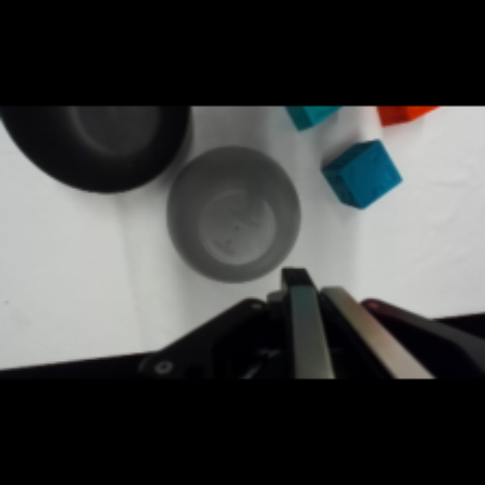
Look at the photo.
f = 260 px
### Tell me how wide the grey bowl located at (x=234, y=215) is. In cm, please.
15.4 cm

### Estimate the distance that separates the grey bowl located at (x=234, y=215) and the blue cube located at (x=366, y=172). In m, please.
0.159 m

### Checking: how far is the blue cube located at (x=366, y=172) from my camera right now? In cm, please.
29.8 cm

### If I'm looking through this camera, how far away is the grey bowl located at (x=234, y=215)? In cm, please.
28.6 cm

